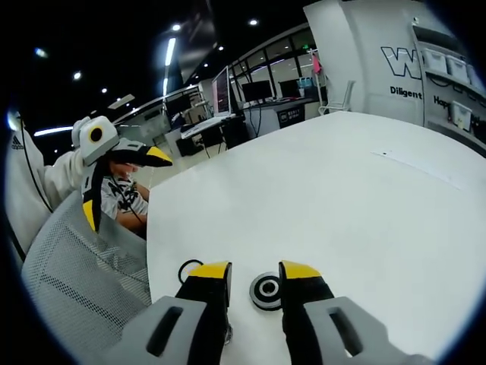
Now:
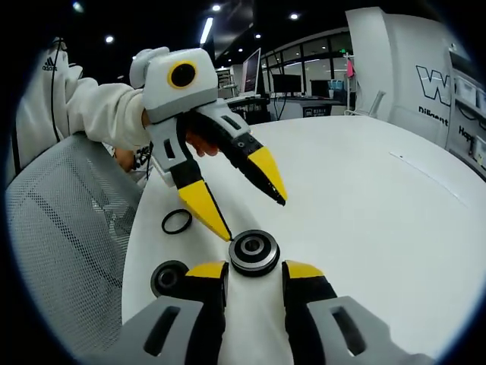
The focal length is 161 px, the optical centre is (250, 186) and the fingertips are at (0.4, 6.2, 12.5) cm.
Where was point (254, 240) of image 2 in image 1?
[270, 283]
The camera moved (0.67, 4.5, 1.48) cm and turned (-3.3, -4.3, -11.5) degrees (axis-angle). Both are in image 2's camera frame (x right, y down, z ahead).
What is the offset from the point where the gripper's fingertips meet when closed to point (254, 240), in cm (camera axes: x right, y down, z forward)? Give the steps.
Same point in image 1: (270, 283)
Lens distortion: too large to triangulate
Estimated depth: about 13.3 cm
Right of the camera = (x - centre x) * depth / focal length = (254 - 250) * 13.3 / 161 = 0.3 cm
Down from the camera = (y - centre y) * depth / focal length = (240 - 186) * 13.3 / 161 = 4.5 cm
Offset = (right, down, depth) - fingertips = (0.3, 4.5, 13.3) - (0.4, 6.2, 12.5) = (-0.1, -1.7, 0.8) cm
Between the fingers? maybe
